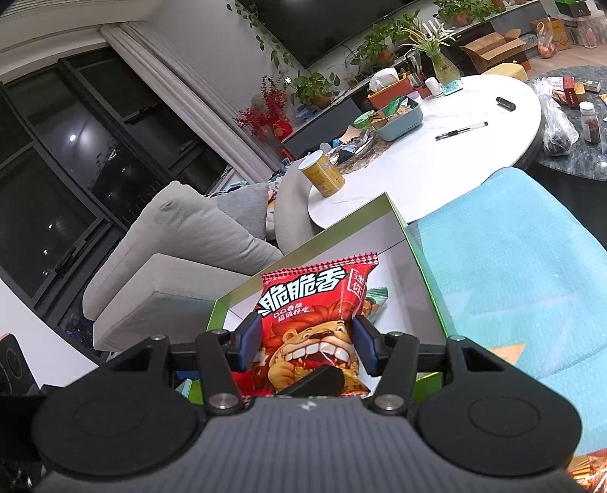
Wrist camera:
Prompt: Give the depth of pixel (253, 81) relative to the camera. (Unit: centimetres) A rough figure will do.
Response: 204 centimetres.

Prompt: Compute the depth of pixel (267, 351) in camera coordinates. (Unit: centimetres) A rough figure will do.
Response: 14 centimetres.

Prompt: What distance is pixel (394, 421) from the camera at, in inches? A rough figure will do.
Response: 2 inches.

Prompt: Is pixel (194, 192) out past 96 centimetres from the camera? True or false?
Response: False.

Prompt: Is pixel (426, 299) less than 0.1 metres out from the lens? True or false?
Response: False.

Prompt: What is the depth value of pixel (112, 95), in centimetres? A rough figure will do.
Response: 147 centimetres.

